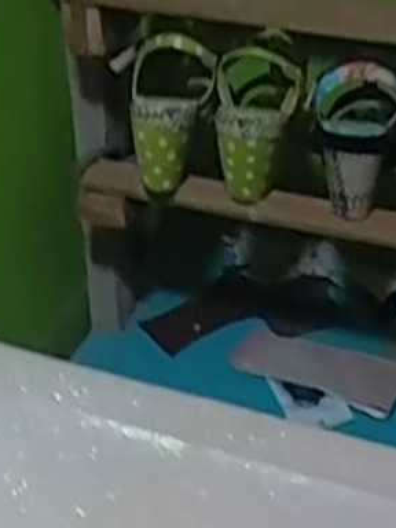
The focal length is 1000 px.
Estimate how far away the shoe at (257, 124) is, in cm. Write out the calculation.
Edge pixels: (271, 51), (234, 201)
Real size parallel to the image plane ≈ 14.0 cm
Apparent size = √((271 − 234)² + (201 − 51)²) = 154 px
Depth = focal length × real size ÷ apparent size = 1000 × 14.0 ÷ 154 = 90.9 cm
